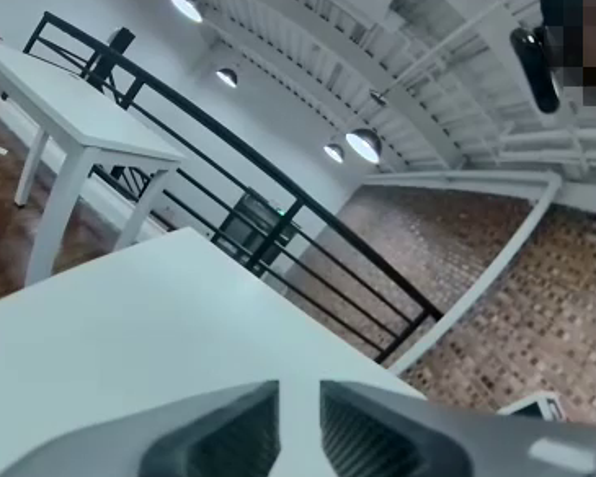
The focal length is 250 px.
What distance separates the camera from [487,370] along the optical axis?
48.25 inches

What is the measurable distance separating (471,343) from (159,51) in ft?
21.49

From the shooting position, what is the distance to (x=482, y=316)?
152.0 centimetres

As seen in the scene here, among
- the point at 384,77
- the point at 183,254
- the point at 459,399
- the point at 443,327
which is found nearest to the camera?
the point at 183,254

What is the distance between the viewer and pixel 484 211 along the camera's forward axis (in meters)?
2.17

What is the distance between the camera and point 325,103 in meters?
4.25

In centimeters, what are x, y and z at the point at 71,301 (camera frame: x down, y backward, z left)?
(4.3, -13.8, 16.9)

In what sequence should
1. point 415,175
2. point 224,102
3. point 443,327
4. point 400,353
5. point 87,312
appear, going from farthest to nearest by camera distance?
point 224,102 > point 415,175 > point 400,353 > point 443,327 > point 87,312

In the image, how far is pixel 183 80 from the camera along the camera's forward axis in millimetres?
4339

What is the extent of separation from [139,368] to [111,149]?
584 millimetres

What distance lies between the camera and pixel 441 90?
2169mm

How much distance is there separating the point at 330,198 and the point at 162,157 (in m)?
4.54

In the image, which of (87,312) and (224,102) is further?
(224,102)

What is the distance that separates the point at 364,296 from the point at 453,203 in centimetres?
154.2

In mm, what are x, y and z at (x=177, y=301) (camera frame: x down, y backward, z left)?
(64, -232, 125)

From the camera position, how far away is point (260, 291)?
40.0 cm

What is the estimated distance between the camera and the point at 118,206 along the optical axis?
1535 millimetres

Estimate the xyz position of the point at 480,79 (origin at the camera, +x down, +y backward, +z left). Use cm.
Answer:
(-147.6, -178.3, -165.3)

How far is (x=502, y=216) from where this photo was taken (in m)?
1.93

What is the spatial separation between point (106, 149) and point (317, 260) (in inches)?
184.69

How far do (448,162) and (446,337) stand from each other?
7.702ft

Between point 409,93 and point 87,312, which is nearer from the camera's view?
point 87,312

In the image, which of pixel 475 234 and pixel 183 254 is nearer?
pixel 183 254
